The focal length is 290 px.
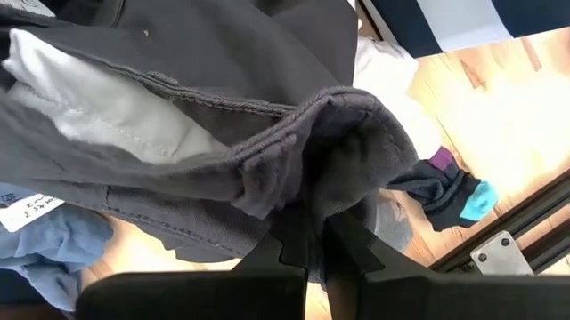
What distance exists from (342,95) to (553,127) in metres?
0.359

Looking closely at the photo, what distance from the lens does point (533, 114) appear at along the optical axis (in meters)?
0.306

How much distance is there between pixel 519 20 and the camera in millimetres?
149

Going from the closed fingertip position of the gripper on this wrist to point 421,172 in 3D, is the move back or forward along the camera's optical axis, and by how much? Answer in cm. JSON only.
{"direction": "forward", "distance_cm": 16.9}

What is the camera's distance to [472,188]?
0.909 feet

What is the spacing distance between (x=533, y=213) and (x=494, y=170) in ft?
0.202

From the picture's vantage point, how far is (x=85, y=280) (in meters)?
0.302

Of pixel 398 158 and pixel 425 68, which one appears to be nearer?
pixel 398 158

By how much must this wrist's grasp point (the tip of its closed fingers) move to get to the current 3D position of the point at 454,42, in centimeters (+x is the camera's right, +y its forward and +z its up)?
(10.8, 9.1, 10.2)

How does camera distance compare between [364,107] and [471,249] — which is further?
[471,249]

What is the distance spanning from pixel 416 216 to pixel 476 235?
0.074 meters

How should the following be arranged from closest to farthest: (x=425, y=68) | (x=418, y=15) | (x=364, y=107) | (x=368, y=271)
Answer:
1. (x=368, y=271)
2. (x=364, y=107)
3. (x=418, y=15)
4. (x=425, y=68)

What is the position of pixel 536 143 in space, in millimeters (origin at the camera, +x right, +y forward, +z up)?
(274, 311, 19)

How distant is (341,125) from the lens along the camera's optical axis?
0.289ft

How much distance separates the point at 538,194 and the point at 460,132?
116mm

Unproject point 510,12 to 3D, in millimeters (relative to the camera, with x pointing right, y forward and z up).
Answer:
(117, 147, 77)

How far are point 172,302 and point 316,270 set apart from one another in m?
0.062

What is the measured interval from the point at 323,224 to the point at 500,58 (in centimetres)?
32.0

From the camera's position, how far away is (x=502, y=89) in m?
0.300

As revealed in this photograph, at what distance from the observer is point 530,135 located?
1.014 ft

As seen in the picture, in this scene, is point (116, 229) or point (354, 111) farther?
point (116, 229)

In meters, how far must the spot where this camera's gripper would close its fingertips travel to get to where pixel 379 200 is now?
0.201

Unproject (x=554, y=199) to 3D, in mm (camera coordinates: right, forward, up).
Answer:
(290, 308, -41)

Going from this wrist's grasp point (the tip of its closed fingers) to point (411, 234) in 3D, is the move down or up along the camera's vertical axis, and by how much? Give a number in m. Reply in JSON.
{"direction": "down", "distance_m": 0.055}

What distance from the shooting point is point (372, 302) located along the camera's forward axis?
0.055 meters

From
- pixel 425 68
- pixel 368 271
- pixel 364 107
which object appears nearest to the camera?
pixel 368 271

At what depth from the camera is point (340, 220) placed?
85 millimetres
